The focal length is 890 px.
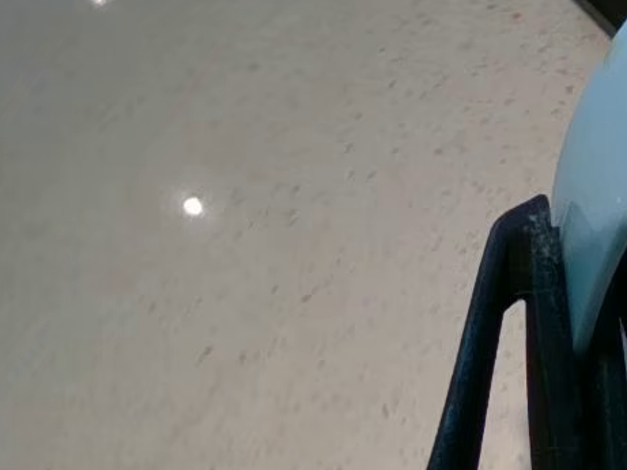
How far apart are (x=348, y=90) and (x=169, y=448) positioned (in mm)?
200

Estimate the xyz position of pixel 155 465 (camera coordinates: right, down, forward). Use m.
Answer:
(-0.073, 0.110, 0.437)

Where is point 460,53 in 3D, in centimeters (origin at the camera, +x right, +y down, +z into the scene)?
(7.6, -9.3, 45.3)

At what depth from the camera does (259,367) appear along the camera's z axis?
0.434 meters

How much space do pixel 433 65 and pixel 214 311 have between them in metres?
0.166

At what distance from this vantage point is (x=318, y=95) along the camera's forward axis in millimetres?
476

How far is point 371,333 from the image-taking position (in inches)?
16.46

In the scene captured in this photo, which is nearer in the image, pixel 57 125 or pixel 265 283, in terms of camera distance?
pixel 265 283

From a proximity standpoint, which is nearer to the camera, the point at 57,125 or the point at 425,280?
the point at 425,280

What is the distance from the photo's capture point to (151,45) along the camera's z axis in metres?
0.530

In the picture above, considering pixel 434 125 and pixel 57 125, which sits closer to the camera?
pixel 434 125

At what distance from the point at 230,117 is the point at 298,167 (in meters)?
0.053

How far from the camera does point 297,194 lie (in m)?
0.460

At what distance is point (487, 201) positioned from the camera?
1.373 feet

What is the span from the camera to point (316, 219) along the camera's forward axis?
451 mm

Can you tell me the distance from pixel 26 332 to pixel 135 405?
0.079 metres

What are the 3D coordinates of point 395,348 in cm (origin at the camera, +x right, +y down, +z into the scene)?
(3.8, 5.3, 41.0)

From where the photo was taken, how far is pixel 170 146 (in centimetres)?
50.0

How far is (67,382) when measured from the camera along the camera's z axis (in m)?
0.471

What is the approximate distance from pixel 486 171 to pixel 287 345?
0.127 metres

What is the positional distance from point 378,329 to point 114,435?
5.50 inches
